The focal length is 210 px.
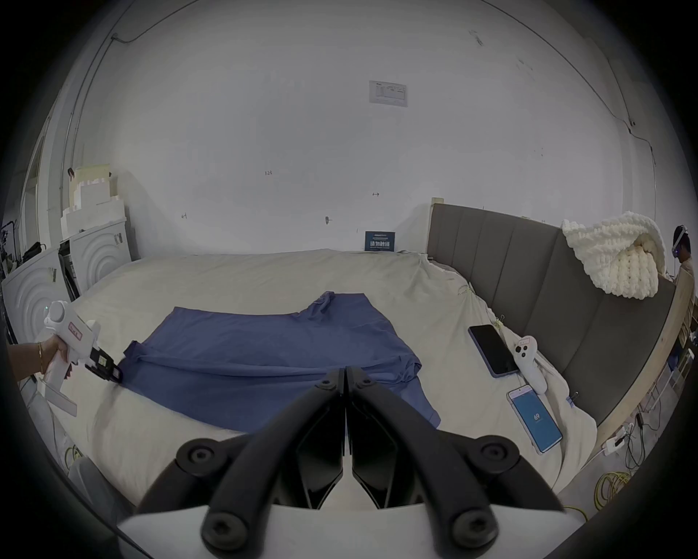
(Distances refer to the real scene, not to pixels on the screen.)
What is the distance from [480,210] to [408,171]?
0.582 m

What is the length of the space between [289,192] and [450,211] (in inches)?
33.27

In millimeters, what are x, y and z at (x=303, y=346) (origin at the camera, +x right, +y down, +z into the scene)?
(-100, 146, 432)

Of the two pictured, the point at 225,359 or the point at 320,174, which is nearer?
the point at 225,359

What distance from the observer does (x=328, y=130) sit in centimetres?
94.1

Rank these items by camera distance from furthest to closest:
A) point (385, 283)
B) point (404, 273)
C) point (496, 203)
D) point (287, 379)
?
point (496, 203) → point (404, 273) → point (385, 283) → point (287, 379)

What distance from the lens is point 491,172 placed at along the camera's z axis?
3.402 feet

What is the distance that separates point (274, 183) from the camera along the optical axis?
1040 mm

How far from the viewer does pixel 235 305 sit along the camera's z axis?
565mm

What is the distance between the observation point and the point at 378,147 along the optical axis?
990 millimetres

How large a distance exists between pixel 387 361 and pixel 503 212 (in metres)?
1.427

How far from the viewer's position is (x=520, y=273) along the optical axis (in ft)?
1.391

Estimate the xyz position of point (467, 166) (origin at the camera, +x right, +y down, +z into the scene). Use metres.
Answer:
(0.737, -0.709, 1.029)

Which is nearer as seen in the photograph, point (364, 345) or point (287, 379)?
point (287, 379)

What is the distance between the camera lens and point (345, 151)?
3.266ft

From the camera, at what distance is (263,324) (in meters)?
0.496

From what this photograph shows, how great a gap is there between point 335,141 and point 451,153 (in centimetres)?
69.2

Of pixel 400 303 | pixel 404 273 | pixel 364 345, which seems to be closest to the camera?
pixel 364 345

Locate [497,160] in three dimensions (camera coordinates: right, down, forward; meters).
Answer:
(0.997, -0.805, 1.000)

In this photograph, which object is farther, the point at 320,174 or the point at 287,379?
the point at 320,174

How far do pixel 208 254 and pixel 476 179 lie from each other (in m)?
1.820

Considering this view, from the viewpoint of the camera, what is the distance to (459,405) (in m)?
0.286

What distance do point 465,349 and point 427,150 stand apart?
1.101m
